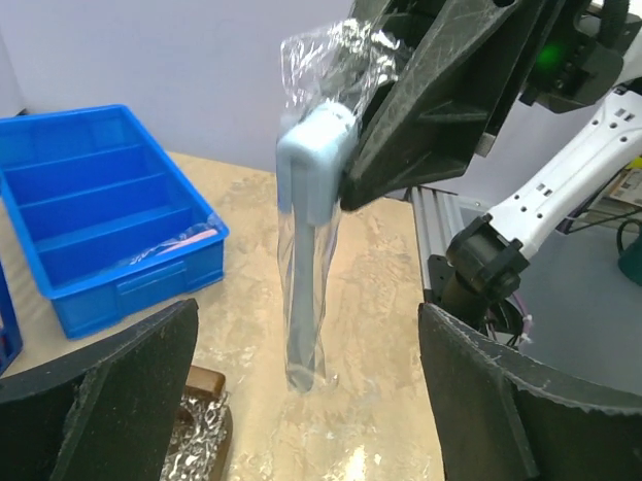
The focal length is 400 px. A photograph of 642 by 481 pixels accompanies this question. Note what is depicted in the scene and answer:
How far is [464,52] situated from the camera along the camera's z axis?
11.8 cm

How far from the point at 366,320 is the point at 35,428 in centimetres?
48.2

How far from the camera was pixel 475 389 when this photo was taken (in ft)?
0.300

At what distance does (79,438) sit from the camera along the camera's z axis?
77 mm

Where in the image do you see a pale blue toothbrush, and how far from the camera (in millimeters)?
(306, 202), 106 millimeters

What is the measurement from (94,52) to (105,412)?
29.65 inches

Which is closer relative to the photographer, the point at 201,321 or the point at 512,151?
the point at 201,321

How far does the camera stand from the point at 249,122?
0.711 m

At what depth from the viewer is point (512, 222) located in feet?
1.474

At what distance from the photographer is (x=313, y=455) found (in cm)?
39.5

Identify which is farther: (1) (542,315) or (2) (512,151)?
(2) (512,151)

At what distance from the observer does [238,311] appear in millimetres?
504

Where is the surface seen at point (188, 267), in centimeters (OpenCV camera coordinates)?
(-15.6, 3.2, 47.3)

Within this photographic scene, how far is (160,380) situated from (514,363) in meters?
0.094

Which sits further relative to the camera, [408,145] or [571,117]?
[571,117]

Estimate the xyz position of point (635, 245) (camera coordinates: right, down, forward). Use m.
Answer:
(0.528, 0.009, 0.658)

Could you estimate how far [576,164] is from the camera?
0.424 m

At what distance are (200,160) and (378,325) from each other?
43.3 cm
